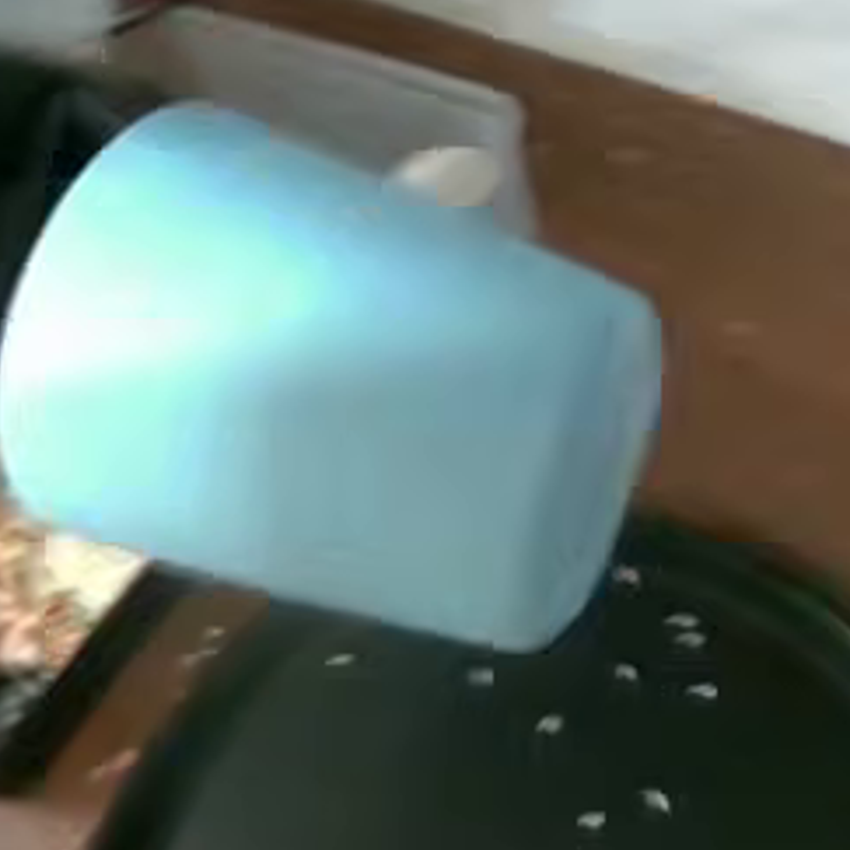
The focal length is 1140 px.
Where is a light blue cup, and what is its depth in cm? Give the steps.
Location: (327, 386)
Endpoints: (21, 276), (632, 487)
Size in pixels = sqrt((632 - 21)^2 + (487 - 276)^2) = 646 px
Actual size: about 9.3 cm
Depth = focal length * actual size / size in pixels = 1140 * 9.3 / 646 = 16.4 cm
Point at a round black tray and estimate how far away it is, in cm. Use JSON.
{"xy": [690, 760], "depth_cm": 43.5}
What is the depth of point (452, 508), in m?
0.16
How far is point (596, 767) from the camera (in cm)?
44.2
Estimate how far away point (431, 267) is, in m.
0.16
